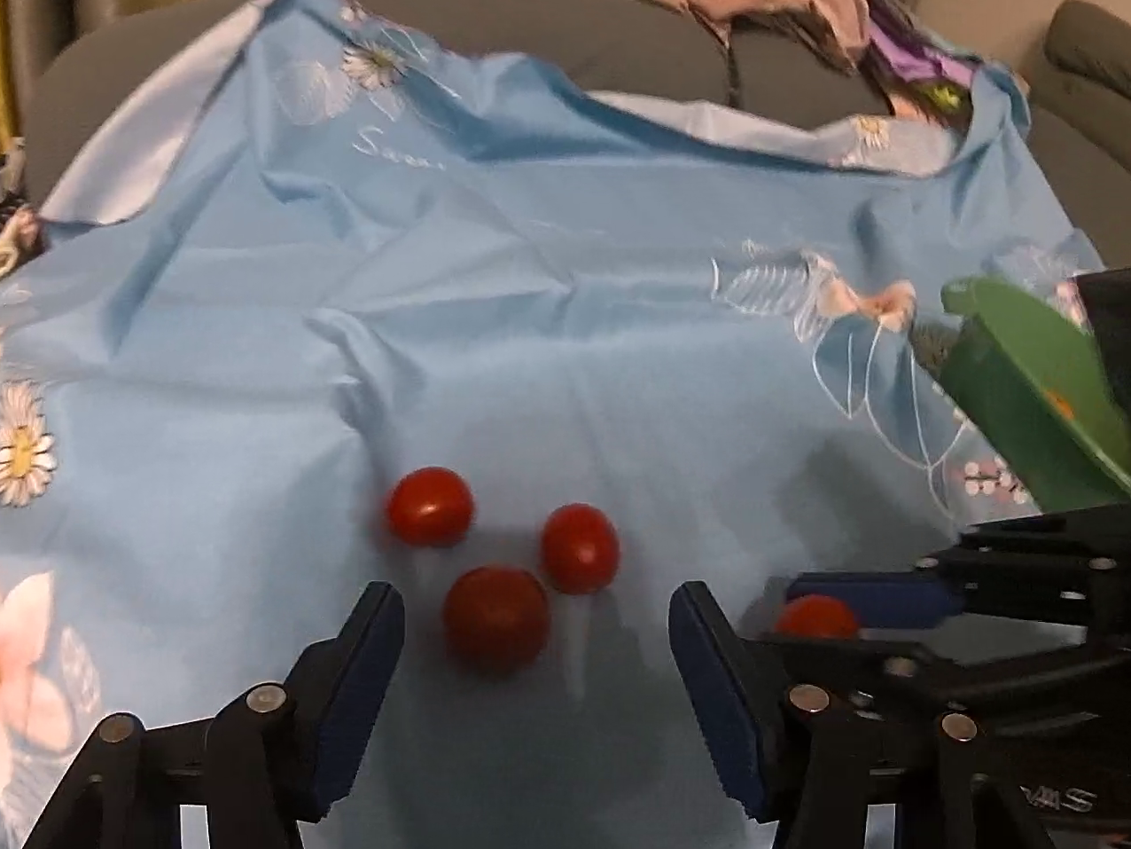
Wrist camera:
The larger tomato at (495, 609) width? Use cm. Approx. 3.0 cm.
what's the real distance the cloth at (342, 256) to the green container at (986, 373)
Use cm. Approx. 35.8 cm.
